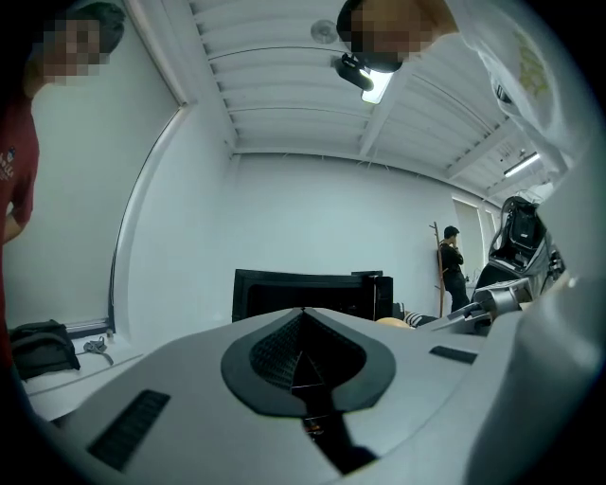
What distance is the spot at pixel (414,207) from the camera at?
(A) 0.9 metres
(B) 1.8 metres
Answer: B
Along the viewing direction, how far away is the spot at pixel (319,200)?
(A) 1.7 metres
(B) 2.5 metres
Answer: A
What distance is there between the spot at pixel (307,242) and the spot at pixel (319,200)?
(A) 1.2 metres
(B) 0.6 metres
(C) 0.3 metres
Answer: B
